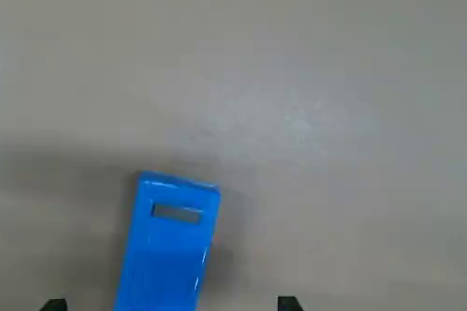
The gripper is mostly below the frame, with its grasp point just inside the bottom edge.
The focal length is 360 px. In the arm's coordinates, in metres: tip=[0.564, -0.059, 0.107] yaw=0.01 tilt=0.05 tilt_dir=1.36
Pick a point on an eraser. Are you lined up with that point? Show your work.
Eraser: pixel (166, 261)
Going straight down, the gripper lands at: (181, 255)
Offset right in the picture ≈ -0.009 m
Offset up in the picture ≈ -0.004 m
Picture right, in the arm's axes = (cos(yaw), sin(yaw)) = (cos(0.01), sin(0.01)) = (1.000, 0.010)
Picture up, in the arm's axes = (-sin(yaw), cos(yaw)) = (-0.010, 1.000)
Move = offset right × picture right + offset up × picture up = -0.009 × (1.000, 0.010) + (-0.004) × (-0.010, 1.000) = (-0.009, -0.004) m
Goal = tip + move = (0.564, -0.059) + (-0.009, -0.004) = (0.555, -0.063) m
Distance to move = √((-0.009)² + (-0.004)²) = 0.010 m
Lined up (within 0.02 m)? 0.010 < 0.02, so yes
